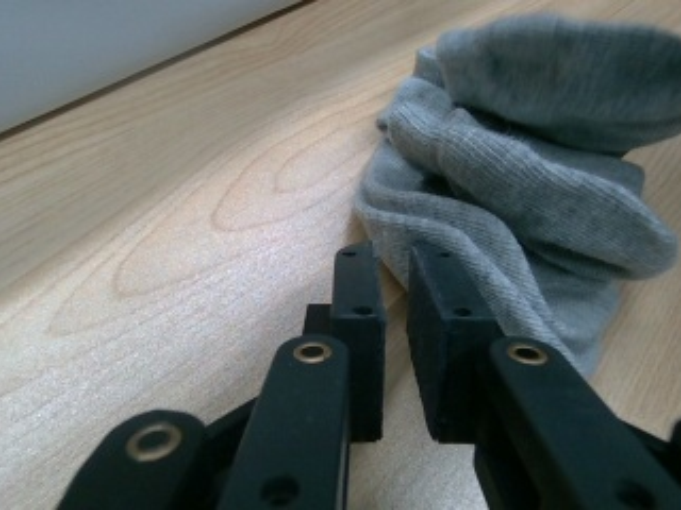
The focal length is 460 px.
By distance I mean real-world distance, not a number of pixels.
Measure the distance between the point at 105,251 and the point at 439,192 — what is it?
0.086 m

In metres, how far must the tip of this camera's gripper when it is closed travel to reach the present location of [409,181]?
0.031

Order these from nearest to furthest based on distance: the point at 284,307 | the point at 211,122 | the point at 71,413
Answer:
the point at 71,413, the point at 284,307, the point at 211,122

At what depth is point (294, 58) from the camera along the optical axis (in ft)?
0.558

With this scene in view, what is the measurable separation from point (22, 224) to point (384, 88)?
0.400ft

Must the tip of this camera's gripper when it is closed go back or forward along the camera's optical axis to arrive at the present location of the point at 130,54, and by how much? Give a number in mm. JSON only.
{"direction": "forward", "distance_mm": 26}

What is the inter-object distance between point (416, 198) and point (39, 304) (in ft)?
0.294

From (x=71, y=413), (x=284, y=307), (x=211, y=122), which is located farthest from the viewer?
(x=211, y=122)

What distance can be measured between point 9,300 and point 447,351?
9.7 centimetres

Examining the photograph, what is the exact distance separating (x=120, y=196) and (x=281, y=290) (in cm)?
5.1

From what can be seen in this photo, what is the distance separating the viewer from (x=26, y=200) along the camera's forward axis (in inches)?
4.69

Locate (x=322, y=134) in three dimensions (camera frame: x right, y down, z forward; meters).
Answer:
(-0.006, -0.039, 0.150)

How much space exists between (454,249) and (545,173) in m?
0.025

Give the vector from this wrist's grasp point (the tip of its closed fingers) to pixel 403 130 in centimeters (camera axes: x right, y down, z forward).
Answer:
(0.6, -4.1, 1.2)

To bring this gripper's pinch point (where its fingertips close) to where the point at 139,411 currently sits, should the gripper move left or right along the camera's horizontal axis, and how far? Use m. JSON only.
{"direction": "left", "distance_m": 0.053}

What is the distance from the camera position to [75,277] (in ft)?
0.361

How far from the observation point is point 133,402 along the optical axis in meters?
0.097

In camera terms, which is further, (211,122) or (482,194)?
(211,122)

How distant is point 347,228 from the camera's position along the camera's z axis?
13.0 centimetres

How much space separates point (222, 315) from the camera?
0.111 metres

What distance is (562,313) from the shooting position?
10.7 cm

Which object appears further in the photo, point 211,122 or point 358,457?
point 211,122

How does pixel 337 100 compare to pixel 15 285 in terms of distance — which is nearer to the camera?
pixel 15 285

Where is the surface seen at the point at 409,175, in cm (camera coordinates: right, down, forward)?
(1.9, -2.2, 12.6)

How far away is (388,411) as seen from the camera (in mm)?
105

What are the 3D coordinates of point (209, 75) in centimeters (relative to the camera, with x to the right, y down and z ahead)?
(-4.4, -6.1, 15.7)

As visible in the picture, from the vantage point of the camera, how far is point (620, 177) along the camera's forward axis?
0.122 meters
